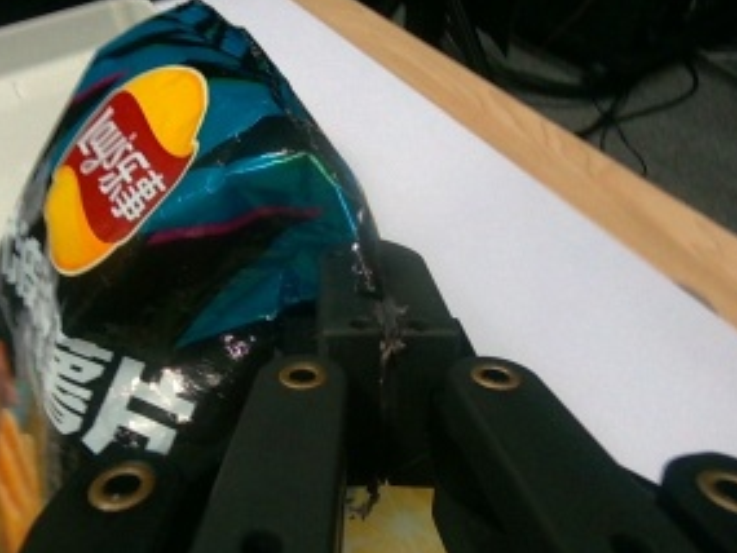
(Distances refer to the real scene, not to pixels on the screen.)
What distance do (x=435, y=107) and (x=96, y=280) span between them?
1.170ft

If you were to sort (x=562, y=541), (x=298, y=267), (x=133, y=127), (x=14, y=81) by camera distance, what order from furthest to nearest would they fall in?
(x=14, y=81) > (x=133, y=127) > (x=298, y=267) > (x=562, y=541)

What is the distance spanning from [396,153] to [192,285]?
29.8 cm

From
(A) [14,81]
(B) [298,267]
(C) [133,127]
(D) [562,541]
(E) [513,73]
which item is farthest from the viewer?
(E) [513,73]

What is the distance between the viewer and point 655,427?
26.8 centimetres

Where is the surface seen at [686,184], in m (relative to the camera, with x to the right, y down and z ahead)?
(0.708, -0.207, 1.333)

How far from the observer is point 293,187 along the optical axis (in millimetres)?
118

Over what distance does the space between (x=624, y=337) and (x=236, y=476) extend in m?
0.28

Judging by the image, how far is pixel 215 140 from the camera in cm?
12.3

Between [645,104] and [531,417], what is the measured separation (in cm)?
169.9

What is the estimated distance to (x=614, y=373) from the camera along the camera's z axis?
28.7cm

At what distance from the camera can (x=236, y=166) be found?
0.12 meters

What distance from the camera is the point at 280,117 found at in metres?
0.12

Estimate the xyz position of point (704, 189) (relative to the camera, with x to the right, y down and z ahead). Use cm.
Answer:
(74.0, -19.4, 132.1)

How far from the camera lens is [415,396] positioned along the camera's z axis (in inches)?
3.27

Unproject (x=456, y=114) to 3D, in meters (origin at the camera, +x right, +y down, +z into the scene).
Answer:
(0.070, -0.132, 0.464)

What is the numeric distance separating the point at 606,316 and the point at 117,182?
259mm

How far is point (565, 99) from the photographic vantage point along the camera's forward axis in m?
1.55

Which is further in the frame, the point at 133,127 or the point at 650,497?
the point at 133,127

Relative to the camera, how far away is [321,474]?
0.06m

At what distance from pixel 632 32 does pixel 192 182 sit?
156.8 cm

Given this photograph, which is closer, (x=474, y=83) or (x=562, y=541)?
(x=562, y=541)

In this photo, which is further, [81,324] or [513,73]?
[513,73]
